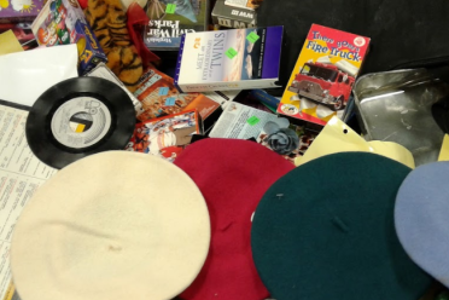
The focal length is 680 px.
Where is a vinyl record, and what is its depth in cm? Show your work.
Pixel: (80, 120)
Endpoints: (27, 137), (130, 104)
Apparent span = sqrt((130 - 27)**2 + (137 - 104)**2) = 108 px
Physical span ~ 17.1 cm
Distance = focal length * physical span / apparent span = 680 * 17.1 / 108 = 107.7 cm
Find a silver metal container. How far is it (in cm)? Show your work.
Pixel: (402, 110)
Endpoints: (365, 75), (441, 145)
Apparent span = sqrt((441 - 365)**2 + (145 - 75)**2) = 103 px
Physical span ~ 16.8 cm
Distance = focal length * physical span / apparent span = 680 * 16.8 / 103 = 110.9 cm
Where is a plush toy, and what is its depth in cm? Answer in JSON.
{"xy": [111, 24], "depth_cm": 114.9}
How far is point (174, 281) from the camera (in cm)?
87.6
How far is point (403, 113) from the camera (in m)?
1.104
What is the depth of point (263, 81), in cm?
110.9
